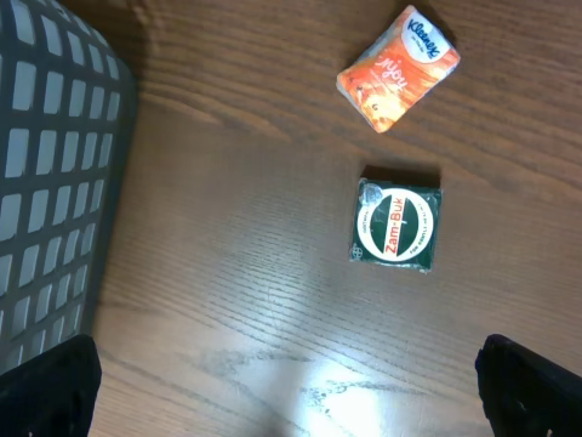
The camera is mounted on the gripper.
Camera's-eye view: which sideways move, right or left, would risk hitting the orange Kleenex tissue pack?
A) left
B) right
B

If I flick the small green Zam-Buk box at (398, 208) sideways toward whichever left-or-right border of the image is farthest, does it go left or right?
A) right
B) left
B

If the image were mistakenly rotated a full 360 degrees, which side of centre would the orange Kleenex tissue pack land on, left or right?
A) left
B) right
B

